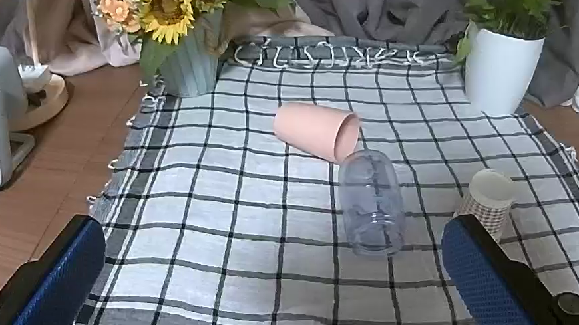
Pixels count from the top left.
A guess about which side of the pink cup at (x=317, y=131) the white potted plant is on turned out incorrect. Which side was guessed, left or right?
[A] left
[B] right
A
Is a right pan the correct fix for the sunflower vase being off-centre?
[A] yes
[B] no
B
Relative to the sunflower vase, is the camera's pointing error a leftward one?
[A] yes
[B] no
B
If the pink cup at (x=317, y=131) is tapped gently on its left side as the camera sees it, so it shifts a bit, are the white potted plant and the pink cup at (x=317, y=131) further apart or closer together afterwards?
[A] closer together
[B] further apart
A
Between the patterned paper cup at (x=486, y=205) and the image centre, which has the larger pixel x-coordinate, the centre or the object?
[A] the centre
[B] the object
B
